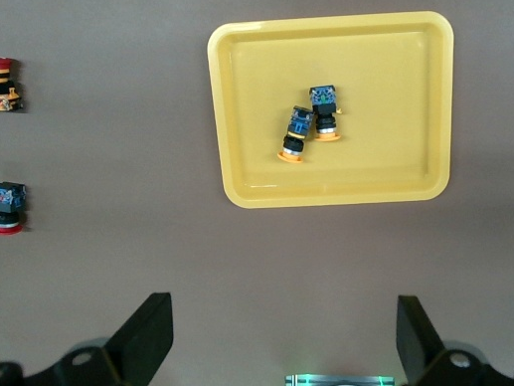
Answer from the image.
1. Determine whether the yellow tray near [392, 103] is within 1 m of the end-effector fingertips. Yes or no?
Yes.
